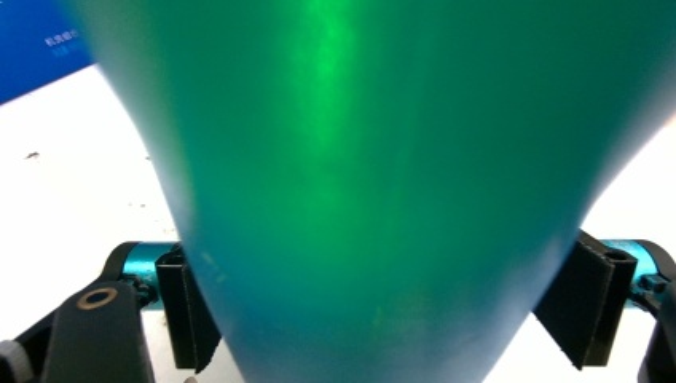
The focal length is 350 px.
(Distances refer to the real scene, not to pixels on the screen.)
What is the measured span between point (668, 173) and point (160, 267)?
28.6 centimetres

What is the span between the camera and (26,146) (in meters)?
0.23

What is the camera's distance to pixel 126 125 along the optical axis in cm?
24.9

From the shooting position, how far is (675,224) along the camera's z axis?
190mm

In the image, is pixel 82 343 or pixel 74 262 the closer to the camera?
pixel 82 343

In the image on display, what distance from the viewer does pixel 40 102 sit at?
10.55 inches

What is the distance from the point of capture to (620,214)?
194 millimetres

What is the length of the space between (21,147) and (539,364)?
324 mm

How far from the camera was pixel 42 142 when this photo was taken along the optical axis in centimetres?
23.5

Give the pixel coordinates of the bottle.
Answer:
[359, 160]

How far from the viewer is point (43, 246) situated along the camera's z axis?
0.584 feet

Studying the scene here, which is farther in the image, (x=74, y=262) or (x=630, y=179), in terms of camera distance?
(x=630, y=179)

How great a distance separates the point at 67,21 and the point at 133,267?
0.31 m

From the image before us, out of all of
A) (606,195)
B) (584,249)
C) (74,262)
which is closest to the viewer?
(584,249)

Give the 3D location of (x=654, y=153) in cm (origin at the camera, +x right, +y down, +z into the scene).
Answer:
(21.0, -2.5, 22.8)

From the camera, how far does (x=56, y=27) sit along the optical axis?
27.5 cm

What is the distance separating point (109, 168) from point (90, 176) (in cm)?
1.1

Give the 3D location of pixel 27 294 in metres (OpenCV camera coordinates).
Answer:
(-0.144, 0.048, 0.161)
